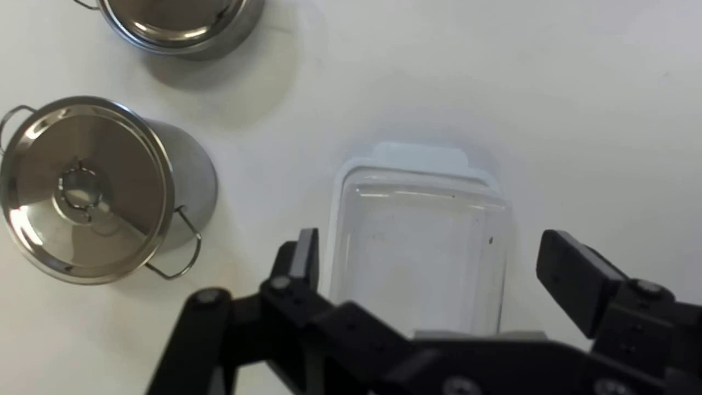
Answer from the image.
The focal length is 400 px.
What depth does the camera see the food container at x=406, y=219 at? Round it. Tell me briefly.
Answer: I'd estimate 11 in.
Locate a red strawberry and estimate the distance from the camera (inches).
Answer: No red strawberry in view, so I can't say.
How far away does the spot at pixel x=250, y=268 sit from the point where this was shot? Round it. Tell me briefly.
Answer: It's roughly 11 in from the lens.
